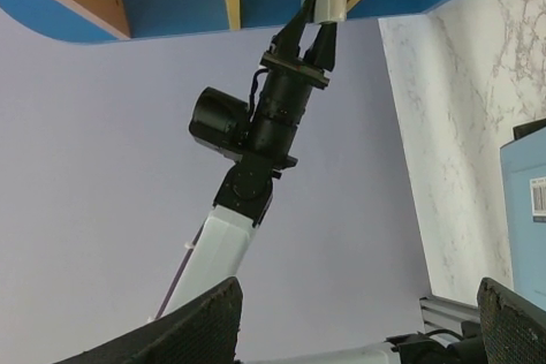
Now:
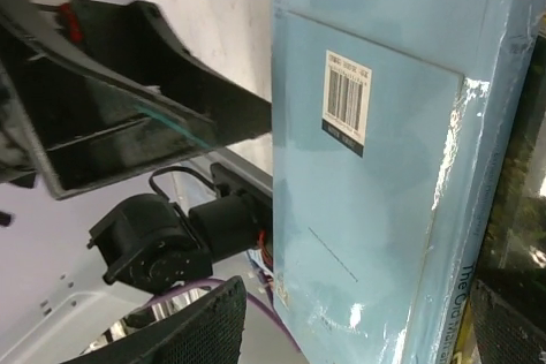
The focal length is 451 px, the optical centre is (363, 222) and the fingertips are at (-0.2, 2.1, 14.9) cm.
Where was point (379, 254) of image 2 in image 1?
out of view
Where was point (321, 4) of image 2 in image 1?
[522, 159]
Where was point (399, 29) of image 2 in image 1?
out of view
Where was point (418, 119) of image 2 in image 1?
out of view
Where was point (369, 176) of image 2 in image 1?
out of view
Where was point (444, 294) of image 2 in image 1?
out of view
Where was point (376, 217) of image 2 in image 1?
out of view
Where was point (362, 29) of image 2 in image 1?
[541, 161]
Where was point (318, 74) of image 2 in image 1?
[528, 194]
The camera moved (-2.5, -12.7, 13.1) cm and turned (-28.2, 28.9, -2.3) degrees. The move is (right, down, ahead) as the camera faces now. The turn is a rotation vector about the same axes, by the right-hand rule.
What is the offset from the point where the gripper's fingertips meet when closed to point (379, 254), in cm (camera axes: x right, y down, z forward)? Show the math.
In image 1: out of view, so can't triangulate
Depth by eye ≈ 16.7 cm
Right of the camera = (x − centre x) × depth / focal length = (379 − 363) × 16.7 / 451 = 0.6 cm
Down from the camera = (y − centre y) × depth / focal length = (254 − 222) × 16.7 / 451 = 1.2 cm
Offset = (right, down, depth) − fingertips = (0.6, 1.2, 16.7) − (-0.2, 2.1, 14.9) = (0.8, -0.9, 1.8) cm
Between the fingers? no
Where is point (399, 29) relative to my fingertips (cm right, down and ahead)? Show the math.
In image 1: out of view, so can't triangulate
Depth by eye ≈ 13.0 cm
Right of the camera = (x − centre x) × depth / focal length = (399 − 363) × 13.0 / 451 = 1.0 cm
Down from the camera = (y − centre y) × depth / focal length = (29 − 222) × 13.0 / 451 = -5.6 cm
Offset = (right, down, depth) − fingertips = (1.0, -5.6, 13.0) − (-0.2, 2.1, 14.9) = (1.2, -7.7, -1.9) cm
Between the fingers? no
